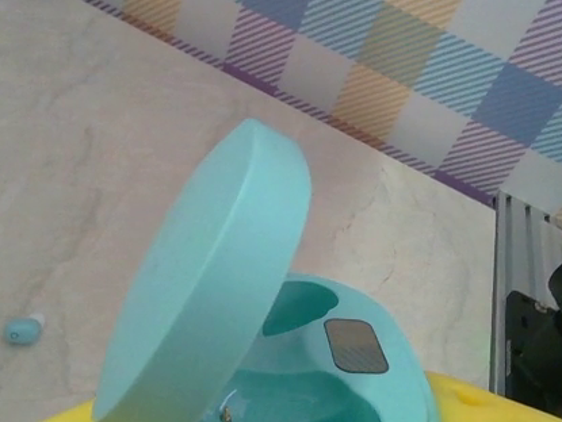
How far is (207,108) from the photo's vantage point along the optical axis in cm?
65.1

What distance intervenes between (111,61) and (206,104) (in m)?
0.13

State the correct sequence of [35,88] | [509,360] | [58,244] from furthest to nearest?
[35,88] → [509,360] → [58,244]

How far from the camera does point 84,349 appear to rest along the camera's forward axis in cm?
37.2

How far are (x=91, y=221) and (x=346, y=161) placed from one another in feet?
1.08

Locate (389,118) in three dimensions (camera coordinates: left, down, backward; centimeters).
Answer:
(-15.3, -13.1, -74.8)

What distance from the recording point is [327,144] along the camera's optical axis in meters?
0.68

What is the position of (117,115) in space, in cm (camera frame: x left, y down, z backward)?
(17.8, -10.4, -58.1)

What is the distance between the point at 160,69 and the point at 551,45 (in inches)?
19.09

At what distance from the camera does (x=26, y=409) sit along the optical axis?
1.081 ft

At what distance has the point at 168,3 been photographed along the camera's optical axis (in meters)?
0.77

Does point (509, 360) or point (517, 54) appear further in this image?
point (517, 54)

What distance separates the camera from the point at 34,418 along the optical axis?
0.33 m

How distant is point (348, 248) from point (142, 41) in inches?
16.23

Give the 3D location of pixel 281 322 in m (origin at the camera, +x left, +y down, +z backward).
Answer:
(0.000, 0.021, -0.099)

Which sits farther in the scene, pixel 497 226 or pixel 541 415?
pixel 497 226

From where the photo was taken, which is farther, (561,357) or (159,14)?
(159,14)

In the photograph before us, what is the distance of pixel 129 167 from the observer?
527mm

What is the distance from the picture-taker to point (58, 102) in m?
0.57

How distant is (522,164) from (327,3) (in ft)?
1.12

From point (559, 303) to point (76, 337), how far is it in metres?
0.38

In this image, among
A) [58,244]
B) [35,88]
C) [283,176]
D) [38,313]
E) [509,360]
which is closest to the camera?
[283,176]

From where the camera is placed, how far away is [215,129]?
0.63m
